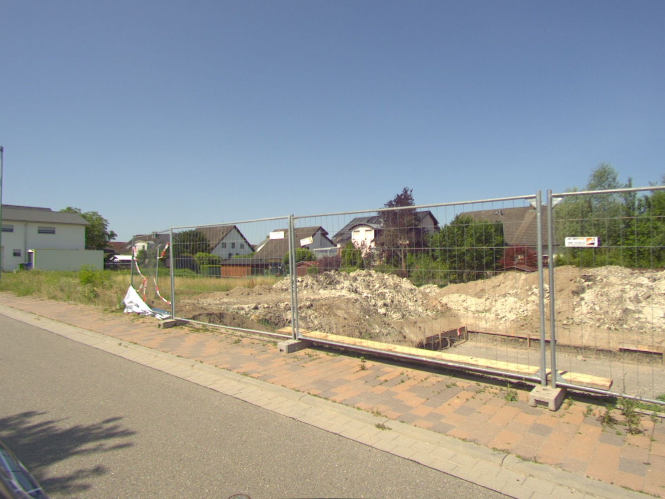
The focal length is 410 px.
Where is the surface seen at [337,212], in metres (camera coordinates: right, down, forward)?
(0.07, -0.49, 5.65)

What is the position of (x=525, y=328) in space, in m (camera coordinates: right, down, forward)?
(9.81, 3.92, 21.21)

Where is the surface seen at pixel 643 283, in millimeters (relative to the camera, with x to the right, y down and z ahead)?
(15551, 1649, 20867)

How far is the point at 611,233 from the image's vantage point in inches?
1133

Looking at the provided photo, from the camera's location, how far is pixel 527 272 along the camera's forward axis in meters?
32.0

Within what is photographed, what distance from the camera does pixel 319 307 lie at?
1499 centimetres

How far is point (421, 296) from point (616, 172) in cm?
1752

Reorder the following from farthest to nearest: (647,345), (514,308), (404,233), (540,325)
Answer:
1. (404,233)
2. (514,308)
3. (540,325)
4. (647,345)

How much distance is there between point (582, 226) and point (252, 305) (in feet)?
84.4

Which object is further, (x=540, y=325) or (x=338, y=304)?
(x=540, y=325)

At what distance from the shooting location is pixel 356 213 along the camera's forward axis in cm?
543

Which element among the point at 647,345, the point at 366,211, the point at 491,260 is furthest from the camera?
the point at 491,260

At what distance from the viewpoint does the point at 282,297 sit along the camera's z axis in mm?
17230

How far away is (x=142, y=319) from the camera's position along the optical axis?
9457 millimetres

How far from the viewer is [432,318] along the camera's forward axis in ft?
72.8

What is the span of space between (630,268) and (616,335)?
1110 centimetres

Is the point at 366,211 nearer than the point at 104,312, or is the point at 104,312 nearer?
the point at 366,211

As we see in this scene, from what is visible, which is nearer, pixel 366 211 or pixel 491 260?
pixel 366 211

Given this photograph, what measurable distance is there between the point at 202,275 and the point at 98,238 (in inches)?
1246

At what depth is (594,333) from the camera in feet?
63.3

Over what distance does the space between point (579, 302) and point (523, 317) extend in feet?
8.99

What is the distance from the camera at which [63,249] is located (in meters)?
49.2

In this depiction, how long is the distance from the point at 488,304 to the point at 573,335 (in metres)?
5.41
